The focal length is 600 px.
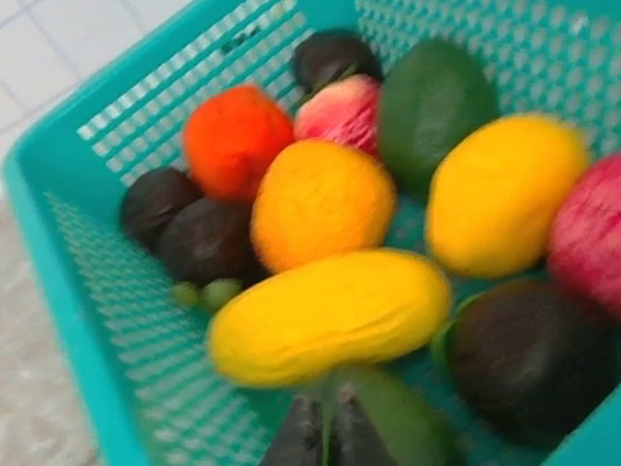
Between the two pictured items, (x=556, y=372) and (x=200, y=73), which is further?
(x=200, y=73)

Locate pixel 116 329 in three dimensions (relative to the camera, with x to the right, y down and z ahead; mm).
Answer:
(-82, 41, 252)

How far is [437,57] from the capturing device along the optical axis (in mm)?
293

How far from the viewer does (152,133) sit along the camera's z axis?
398 millimetres

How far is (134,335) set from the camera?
259 millimetres

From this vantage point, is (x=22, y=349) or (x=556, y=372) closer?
(x=556, y=372)

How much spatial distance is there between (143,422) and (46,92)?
44.2 cm

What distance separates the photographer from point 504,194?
0.25m

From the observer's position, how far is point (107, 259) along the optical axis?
0.32 metres

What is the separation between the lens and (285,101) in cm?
42.0

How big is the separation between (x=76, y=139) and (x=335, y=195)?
187mm

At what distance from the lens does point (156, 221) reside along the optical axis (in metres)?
0.35

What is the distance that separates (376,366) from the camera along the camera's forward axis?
248 mm

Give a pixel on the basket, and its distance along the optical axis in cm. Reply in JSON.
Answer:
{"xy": [117, 303], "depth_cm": 27.5}

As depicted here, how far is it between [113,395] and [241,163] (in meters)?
0.17

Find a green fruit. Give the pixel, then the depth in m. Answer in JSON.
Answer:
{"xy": [414, 440], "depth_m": 0.209}

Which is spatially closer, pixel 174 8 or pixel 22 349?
pixel 22 349

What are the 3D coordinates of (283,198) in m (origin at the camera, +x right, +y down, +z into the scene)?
(-0.013, -0.017, 0.289)

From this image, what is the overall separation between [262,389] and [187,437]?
7.2cm
